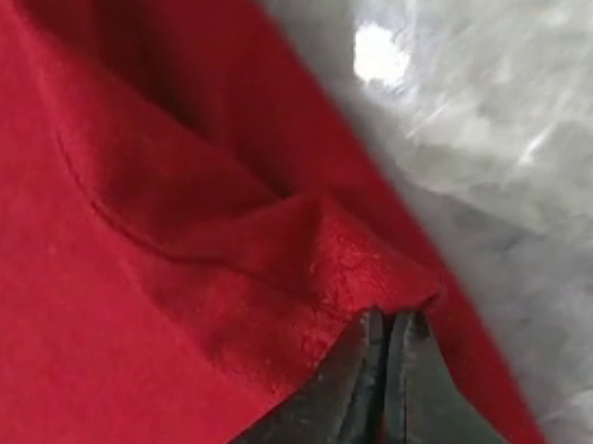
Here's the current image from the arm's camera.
closer to camera: the point at (510, 31) or the point at (165, 172)?
(1) the point at (510, 31)
(2) the point at (165, 172)
Answer: 1
The point at (510, 31) is how far from the point at (163, 315)?
(1) 14.3 centimeters
(2) 9.3 centimeters
Answer: 2
If I'm looking through this camera, how far away is the point at (163, 315)?
(1) 69.5 centimeters
(2) 134.1 centimeters
(3) 18.7 centimeters
(4) 36.0 centimeters
Answer: 3
From this vantage point, how far off is the point at (207, 214)?
(1) 17.2 centimeters
(2) 34.4 centimeters
(3) 68.6 centimeters
Answer: 1
The point at (211, 352) is how far from the camera?
(1) 18.6 centimeters
(2) 28.7 centimeters
Answer: 1
